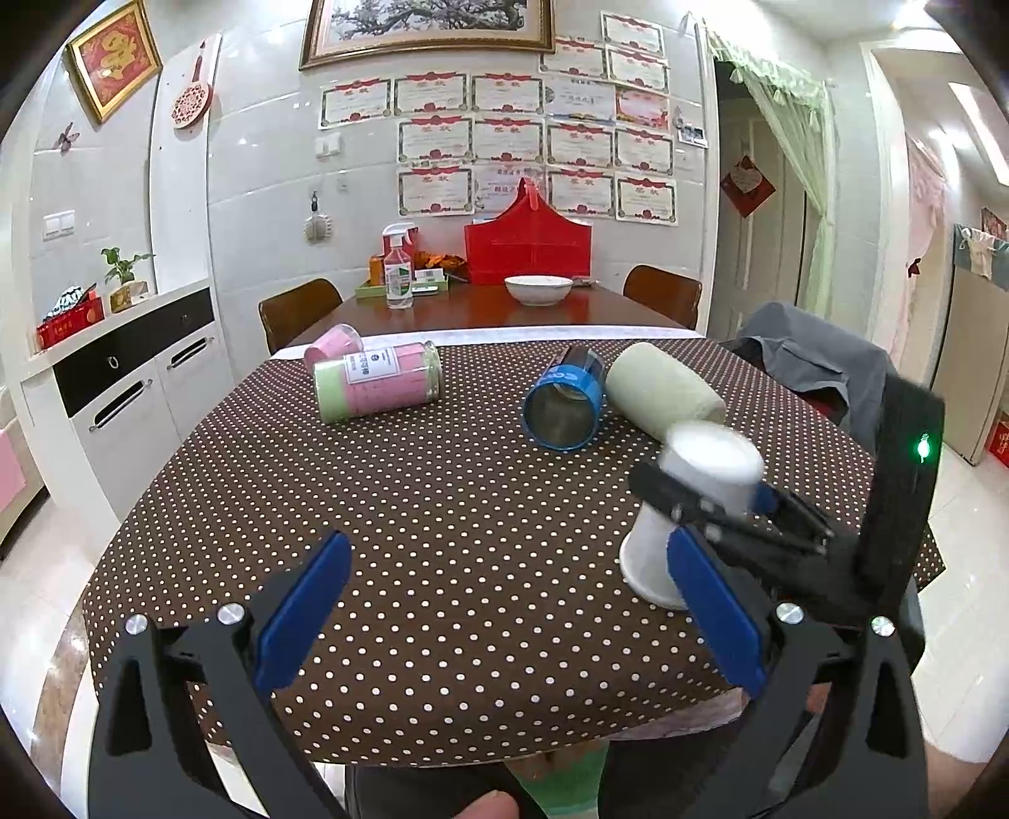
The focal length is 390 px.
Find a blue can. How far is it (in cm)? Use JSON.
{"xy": [562, 410], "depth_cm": 33.6}
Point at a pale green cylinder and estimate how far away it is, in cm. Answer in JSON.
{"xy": [663, 391], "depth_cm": 32.4}
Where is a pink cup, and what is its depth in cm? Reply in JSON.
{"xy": [332, 344], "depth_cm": 48.7}
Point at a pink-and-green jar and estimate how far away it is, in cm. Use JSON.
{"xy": [379, 385], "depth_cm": 37.8}
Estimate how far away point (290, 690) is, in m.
0.14
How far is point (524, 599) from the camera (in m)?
0.21
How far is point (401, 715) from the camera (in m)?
0.14
